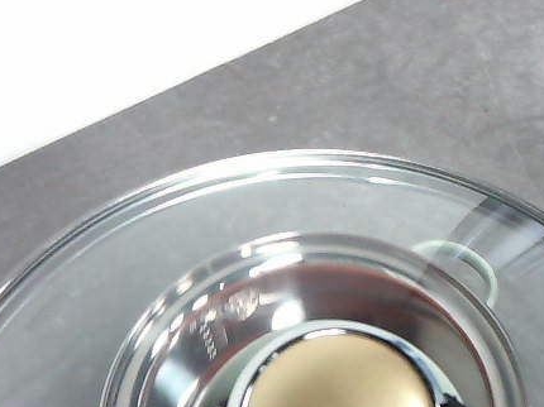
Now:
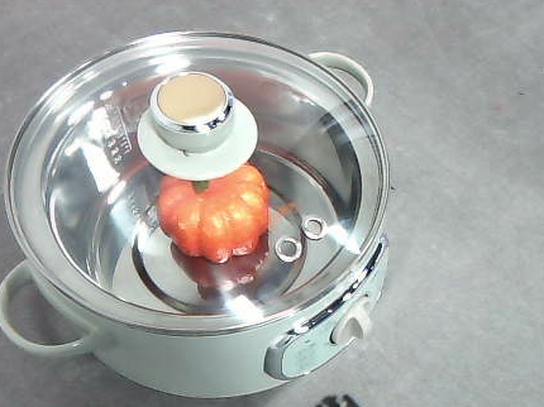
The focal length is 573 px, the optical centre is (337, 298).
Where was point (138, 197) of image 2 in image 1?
hidden
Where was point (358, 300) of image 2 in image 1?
out of view
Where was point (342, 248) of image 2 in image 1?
out of view
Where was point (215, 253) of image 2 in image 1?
out of view
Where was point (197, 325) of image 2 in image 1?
out of view
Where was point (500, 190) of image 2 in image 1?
out of view
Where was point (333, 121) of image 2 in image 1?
[456, 325]
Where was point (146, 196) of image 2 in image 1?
hidden
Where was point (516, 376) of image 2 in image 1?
out of view
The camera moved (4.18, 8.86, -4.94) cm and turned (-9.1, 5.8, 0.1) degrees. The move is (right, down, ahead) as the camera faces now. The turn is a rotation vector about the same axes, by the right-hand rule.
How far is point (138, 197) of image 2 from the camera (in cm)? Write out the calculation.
Match in image 1: hidden, so can't triangulate
Depth by eye ≈ 44.8 cm
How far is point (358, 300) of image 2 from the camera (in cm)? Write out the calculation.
Match in image 1: out of view, so can't triangulate
Depth by eye ≈ 37.8 cm
